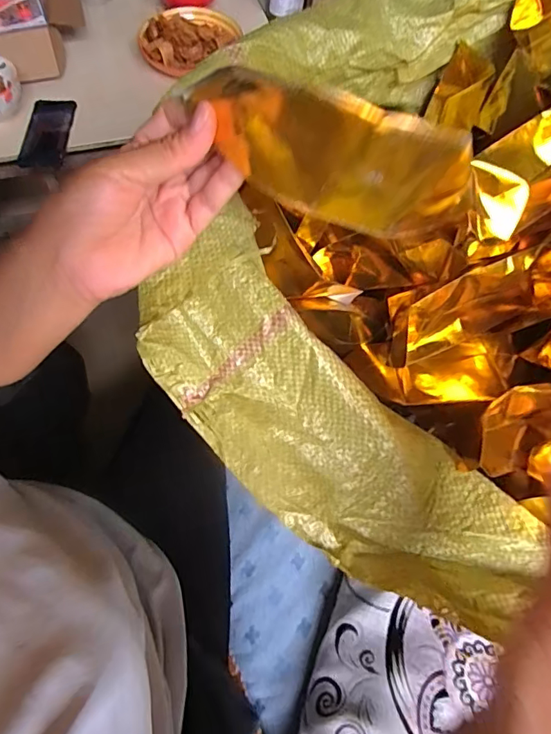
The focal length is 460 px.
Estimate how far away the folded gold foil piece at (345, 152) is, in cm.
21.8
